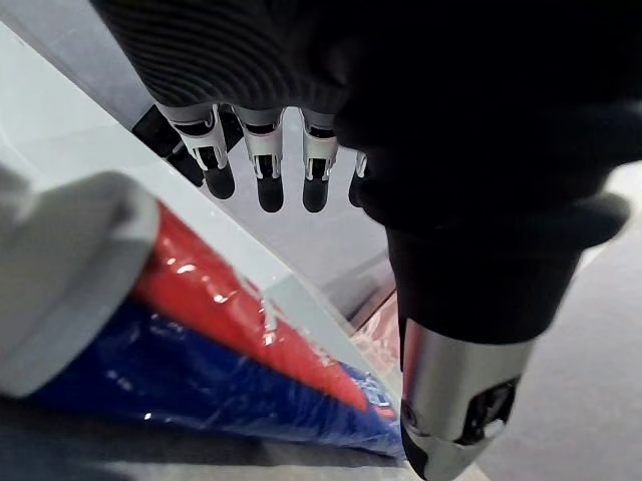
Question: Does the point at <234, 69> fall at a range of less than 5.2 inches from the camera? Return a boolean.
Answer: True

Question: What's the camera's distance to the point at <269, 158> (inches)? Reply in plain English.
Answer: Maybe 7.0 inches.

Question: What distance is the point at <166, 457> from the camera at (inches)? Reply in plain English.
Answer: Depth: 2.8 inches.

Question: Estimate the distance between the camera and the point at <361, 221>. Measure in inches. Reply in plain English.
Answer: Close to 25.3 inches.

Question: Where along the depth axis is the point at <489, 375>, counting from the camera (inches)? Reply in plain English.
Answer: 2.7 inches.

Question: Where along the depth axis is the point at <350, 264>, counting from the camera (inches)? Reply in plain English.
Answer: Maybe 26.7 inches.

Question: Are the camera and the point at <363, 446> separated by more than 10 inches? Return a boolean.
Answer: False

